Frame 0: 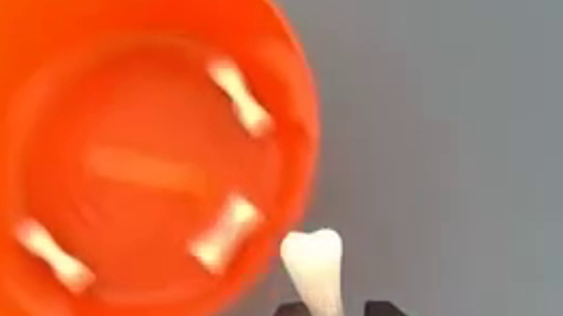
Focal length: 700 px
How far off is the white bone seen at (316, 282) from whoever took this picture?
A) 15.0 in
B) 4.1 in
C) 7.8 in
B)
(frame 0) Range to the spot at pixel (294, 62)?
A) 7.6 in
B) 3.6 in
A)
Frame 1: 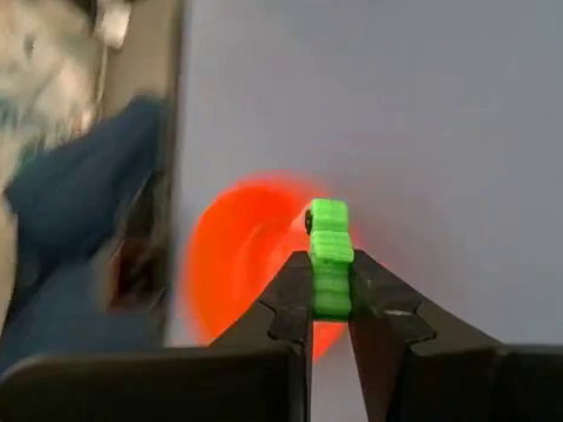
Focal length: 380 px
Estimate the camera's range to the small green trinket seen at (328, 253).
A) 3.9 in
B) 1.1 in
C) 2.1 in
A)
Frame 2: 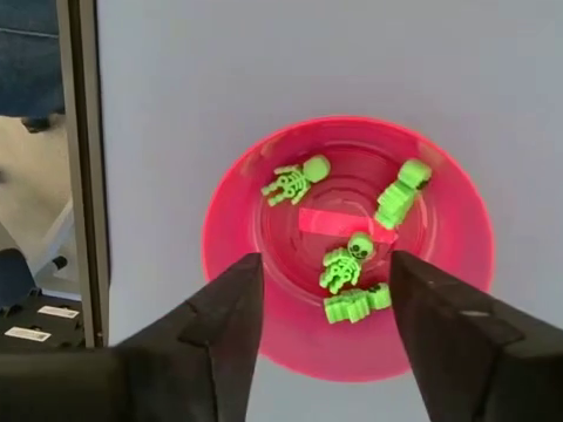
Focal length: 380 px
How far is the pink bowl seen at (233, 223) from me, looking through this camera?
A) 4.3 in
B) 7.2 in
B)
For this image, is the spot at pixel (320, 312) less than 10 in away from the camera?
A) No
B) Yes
B)
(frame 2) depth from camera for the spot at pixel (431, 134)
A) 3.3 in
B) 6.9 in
B)
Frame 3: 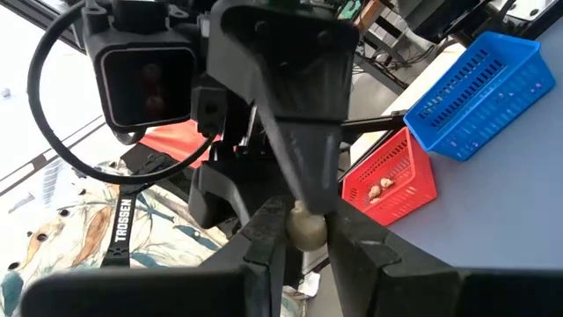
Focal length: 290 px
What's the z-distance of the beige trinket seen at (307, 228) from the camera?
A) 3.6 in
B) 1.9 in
A)
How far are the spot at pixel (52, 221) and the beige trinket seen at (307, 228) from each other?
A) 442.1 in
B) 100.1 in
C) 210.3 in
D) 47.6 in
B)
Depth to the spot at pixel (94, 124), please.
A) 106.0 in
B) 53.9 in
A)
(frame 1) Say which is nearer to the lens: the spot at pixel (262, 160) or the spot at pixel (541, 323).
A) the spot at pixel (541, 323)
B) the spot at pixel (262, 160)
A)
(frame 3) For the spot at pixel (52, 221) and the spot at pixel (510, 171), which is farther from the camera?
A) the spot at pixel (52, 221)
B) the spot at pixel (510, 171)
A)
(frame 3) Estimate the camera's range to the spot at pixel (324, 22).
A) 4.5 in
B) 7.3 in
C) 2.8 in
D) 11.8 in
A)
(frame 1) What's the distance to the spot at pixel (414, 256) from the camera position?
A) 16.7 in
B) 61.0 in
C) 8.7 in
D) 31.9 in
C)
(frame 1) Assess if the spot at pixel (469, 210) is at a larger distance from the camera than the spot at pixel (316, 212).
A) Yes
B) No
A)
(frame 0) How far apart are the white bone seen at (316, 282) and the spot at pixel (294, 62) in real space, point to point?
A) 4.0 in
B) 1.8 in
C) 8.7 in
A)
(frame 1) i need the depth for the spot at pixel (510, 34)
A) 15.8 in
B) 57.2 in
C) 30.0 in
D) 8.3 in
D)
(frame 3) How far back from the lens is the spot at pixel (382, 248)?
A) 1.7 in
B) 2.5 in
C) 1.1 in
B)
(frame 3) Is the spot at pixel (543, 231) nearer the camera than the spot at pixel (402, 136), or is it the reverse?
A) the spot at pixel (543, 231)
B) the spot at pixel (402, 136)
A)
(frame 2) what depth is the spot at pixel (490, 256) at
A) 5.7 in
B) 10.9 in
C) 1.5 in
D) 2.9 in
A)
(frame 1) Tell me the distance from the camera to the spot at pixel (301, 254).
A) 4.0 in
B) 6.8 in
A)
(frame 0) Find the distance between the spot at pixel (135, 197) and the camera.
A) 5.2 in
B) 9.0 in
B)
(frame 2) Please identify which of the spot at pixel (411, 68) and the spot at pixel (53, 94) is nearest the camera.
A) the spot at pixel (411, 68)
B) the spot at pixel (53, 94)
A)
